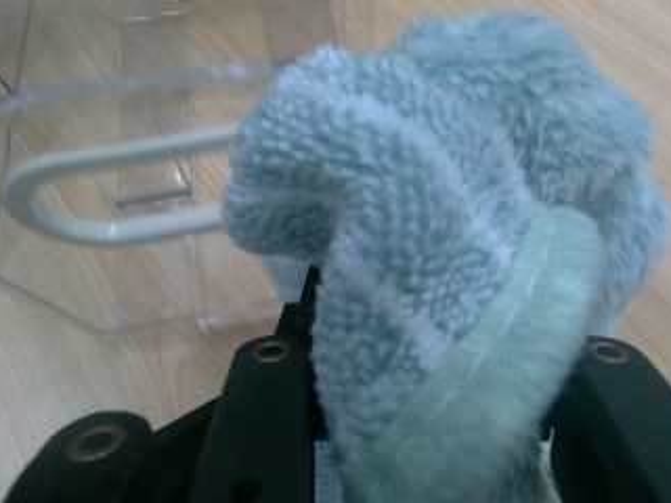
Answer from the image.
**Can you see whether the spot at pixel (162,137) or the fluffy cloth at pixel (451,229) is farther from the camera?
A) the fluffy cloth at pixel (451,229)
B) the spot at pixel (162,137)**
B

